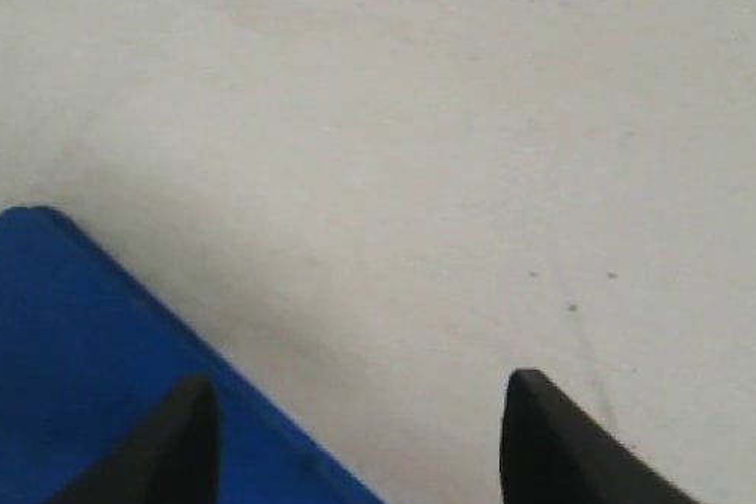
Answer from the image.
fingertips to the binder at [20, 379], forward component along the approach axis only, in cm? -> 1.7 centimeters
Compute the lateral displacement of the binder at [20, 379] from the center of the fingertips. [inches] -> left 2.4 inches
